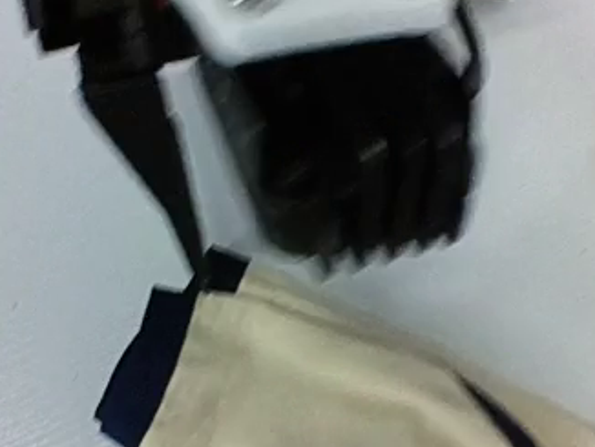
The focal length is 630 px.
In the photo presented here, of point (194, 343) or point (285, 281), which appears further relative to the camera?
point (285, 281)

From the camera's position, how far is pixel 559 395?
0.224 m

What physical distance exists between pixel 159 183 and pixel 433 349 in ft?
0.407

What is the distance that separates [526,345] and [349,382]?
79 millimetres

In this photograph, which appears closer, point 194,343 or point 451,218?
point 451,218

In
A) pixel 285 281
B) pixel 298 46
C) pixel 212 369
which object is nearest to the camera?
pixel 298 46

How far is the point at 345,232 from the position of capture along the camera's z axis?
3.38 inches

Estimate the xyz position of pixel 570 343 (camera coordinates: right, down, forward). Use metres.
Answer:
(0.111, 0.048, 0.235)

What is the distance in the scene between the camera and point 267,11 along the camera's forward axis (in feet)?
0.284

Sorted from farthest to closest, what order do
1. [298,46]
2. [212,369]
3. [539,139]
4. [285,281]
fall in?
[539,139], [285,281], [212,369], [298,46]

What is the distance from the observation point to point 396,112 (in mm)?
82

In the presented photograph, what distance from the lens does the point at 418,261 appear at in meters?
0.244

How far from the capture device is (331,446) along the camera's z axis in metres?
0.197

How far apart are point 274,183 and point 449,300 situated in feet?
0.570

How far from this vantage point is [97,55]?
0.141 meters

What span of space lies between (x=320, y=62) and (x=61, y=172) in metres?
0.188

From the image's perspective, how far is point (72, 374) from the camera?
0.682 feet

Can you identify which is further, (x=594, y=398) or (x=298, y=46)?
(x=594, y=398)

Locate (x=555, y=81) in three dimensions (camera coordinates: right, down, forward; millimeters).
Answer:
(135, -75, 304)

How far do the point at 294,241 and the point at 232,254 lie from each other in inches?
5.69

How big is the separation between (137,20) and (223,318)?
0.111 metres

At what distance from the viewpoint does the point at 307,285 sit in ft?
0.765

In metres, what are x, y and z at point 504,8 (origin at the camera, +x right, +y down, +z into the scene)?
(0.116, -0.122, 0.328)
